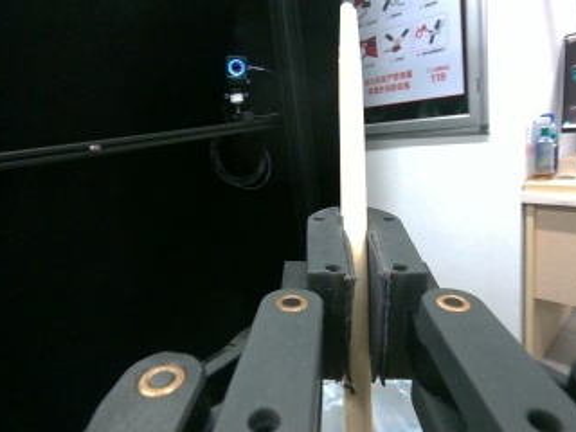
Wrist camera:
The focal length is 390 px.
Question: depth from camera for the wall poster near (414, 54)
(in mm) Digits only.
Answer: 1344

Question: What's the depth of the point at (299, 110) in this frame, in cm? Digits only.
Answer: 142.7

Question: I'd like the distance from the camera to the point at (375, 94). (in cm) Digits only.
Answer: 150.9

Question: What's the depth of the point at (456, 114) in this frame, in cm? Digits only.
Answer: 129.9

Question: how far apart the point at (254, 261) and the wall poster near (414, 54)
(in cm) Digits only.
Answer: 97.4

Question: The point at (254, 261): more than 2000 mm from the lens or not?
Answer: no

